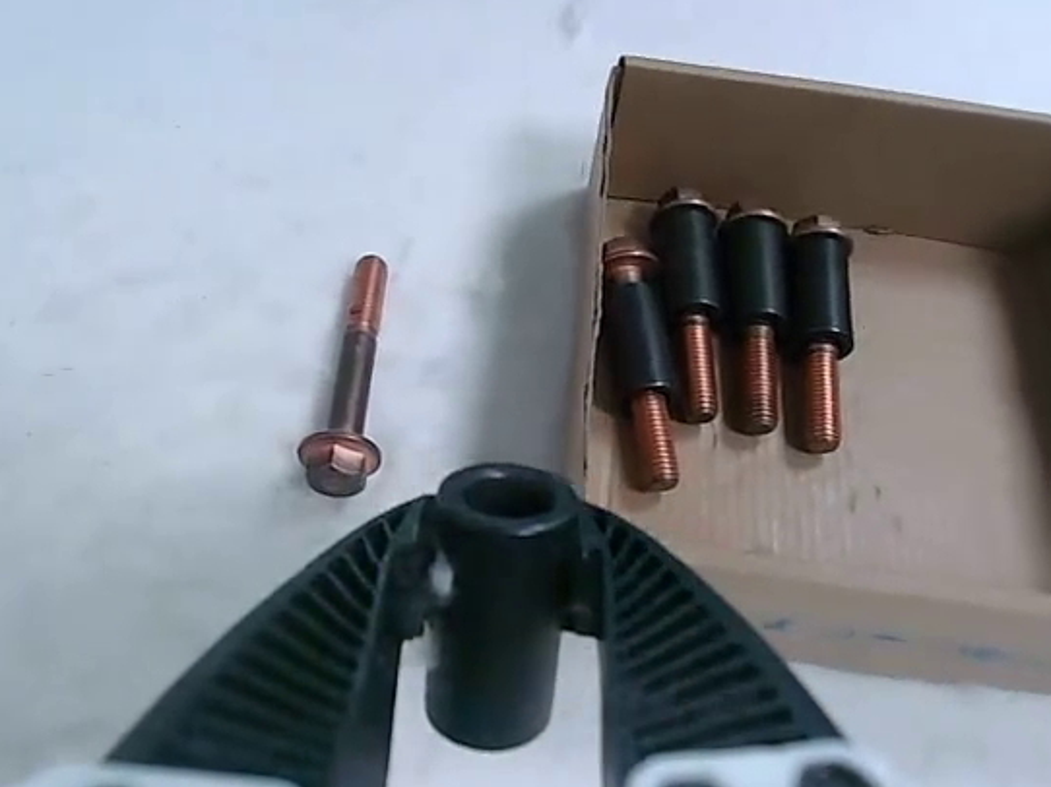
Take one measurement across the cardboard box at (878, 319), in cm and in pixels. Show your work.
Real size ~ 15.3 cm
Opposite edges: (843, 665), (902, 95)
Apparent size = sqrt((902 - 843)**2 + (665 - 95)**2) = 573 px
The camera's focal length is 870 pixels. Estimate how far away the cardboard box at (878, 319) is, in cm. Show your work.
Depth = focal length * real size / apparent size = 870 * 15.3 / 573 = 23.2 cm
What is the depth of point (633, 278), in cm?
24.5
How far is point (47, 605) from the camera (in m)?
0.200
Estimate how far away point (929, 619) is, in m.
0.174
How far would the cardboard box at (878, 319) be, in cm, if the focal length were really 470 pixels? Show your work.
Depth = focal length * real size / apparent size = 470 * 15.3 / 573 = 12.5 cm
